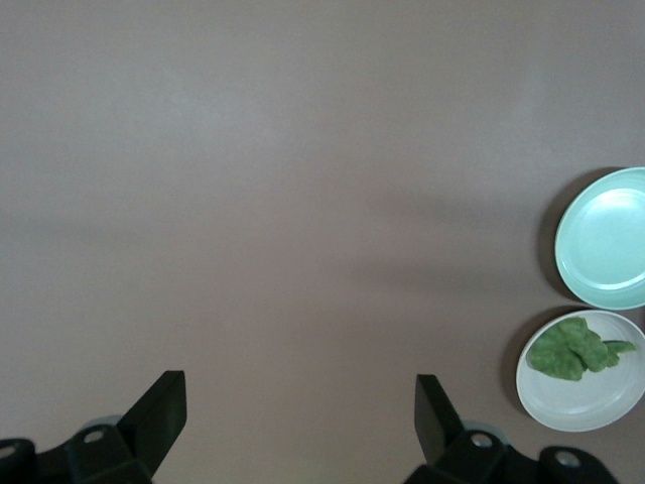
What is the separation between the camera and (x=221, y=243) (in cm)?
55.1

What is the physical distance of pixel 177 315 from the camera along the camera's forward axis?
0.57m

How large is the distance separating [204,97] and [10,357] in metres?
0.49

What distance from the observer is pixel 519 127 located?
0.52 m

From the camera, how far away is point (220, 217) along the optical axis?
54.3 centimetres

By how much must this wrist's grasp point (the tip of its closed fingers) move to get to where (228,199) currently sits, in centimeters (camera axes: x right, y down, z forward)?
(-12.4, -12.7, 37.3)

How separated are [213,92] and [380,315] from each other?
38.4 centimetres

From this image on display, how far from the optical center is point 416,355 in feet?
1.93

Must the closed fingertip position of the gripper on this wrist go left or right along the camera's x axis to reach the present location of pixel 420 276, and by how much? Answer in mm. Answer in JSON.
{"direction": "right", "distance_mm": 147}

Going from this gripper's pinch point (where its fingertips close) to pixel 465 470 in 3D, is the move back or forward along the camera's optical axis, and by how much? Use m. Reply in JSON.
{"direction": "back", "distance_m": 0.071}

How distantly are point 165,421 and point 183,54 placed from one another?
49.2 cm

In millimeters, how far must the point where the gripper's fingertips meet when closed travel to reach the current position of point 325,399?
475

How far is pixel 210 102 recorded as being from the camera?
510 mm

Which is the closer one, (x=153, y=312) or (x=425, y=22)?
(x=425, y=22)

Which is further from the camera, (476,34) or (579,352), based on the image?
(579,352)

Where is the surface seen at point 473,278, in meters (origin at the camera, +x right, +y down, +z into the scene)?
(0.213, 0.047, 0.562)

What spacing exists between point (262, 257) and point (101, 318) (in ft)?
0.85

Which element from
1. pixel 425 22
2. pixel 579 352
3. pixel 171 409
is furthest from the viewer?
pixel 579 352

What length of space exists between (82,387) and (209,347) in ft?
0.70

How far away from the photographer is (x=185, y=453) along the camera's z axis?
0.63 meters

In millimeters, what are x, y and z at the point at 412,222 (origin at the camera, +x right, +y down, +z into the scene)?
(121, -33, 544)

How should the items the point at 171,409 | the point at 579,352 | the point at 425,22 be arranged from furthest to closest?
the point at 579,352
the point at 425,22
the point at 171,409

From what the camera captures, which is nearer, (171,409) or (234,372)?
(171,409)

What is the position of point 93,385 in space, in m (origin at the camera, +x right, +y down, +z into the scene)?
(-0.360, 0.216, 0.600)

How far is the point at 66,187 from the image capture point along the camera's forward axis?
53.4 centimetres

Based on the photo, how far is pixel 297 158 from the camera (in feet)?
1.73

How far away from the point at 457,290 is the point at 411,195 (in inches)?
6.16
